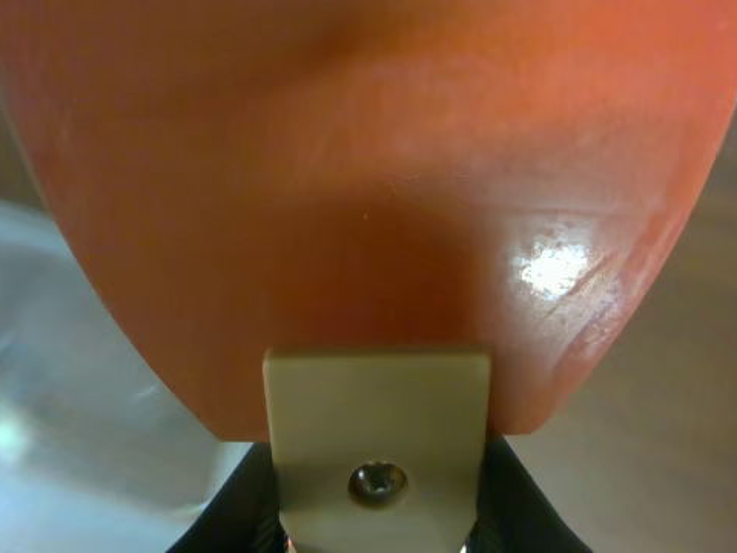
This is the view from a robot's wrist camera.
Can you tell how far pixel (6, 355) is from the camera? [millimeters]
The camera is 368 millimeters from pixel (6, 355).
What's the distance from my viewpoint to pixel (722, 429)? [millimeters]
I'd say 361 millimeters.
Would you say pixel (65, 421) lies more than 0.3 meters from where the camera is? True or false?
True.
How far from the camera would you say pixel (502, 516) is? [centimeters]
The camera is 6.2 centimeters from pixel (502, 516).
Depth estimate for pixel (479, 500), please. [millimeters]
It's about 69 millimeters away.
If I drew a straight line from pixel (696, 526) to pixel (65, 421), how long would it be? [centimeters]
It comes to 46.1 centimeters.
